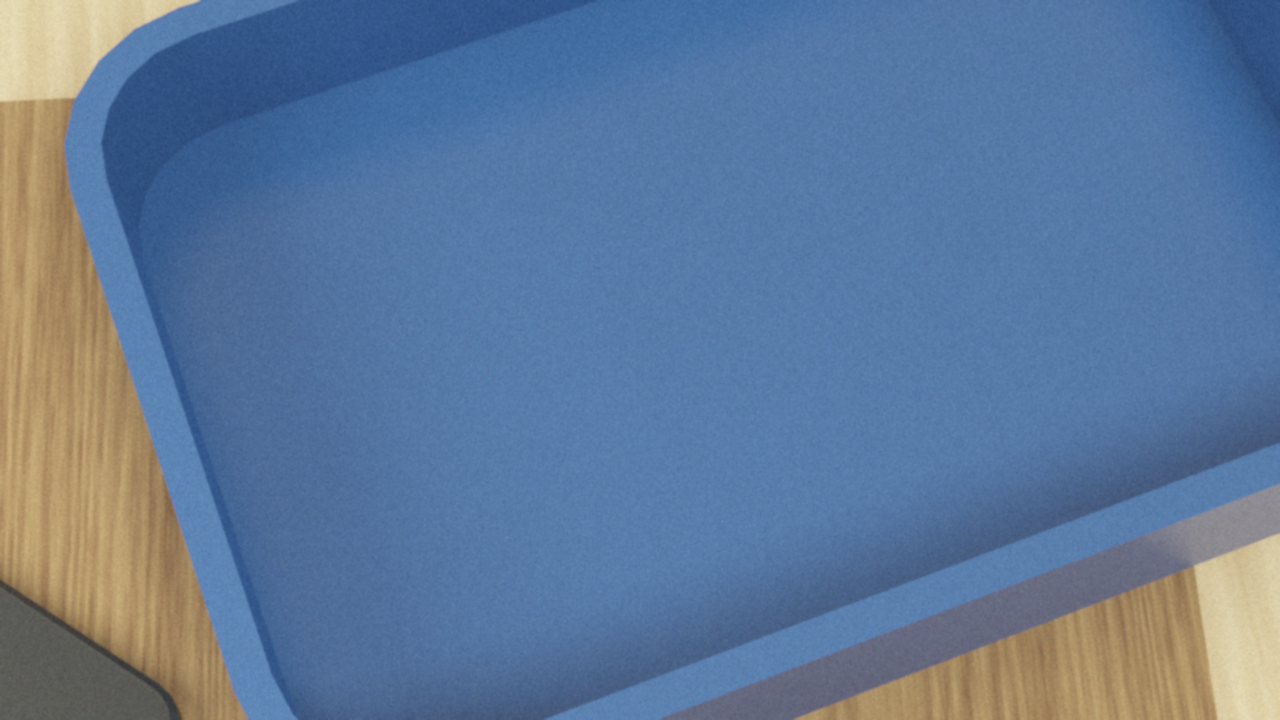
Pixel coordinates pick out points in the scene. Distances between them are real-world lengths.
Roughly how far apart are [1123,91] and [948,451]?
97mm

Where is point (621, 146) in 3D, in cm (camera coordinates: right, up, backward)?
(-0.4, 4.8, -52.5)

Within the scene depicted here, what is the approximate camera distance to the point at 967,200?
520 millimetres

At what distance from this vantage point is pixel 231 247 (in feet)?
1.69

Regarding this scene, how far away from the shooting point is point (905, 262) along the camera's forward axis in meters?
0.51

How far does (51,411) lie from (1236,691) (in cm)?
25.6

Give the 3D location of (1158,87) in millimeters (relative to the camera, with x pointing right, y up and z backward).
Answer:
(117, 62, -531)

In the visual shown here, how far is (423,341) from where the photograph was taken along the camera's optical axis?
507mm

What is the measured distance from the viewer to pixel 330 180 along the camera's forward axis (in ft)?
1.71

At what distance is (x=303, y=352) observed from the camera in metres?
0.51

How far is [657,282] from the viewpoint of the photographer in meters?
0.51

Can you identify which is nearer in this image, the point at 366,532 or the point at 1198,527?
the point at 1198,527

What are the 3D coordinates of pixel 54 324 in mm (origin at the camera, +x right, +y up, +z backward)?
(-128, 8, -512)

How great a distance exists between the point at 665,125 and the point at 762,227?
33 mm

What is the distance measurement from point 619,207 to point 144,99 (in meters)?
0.10

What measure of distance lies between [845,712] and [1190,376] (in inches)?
4.15

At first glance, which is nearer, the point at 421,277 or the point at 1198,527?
the point at 1198,527

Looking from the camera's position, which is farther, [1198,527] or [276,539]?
[276,539]

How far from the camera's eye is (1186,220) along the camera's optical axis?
518 millimetres

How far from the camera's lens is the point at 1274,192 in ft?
1.71

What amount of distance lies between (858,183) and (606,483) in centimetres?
9.0
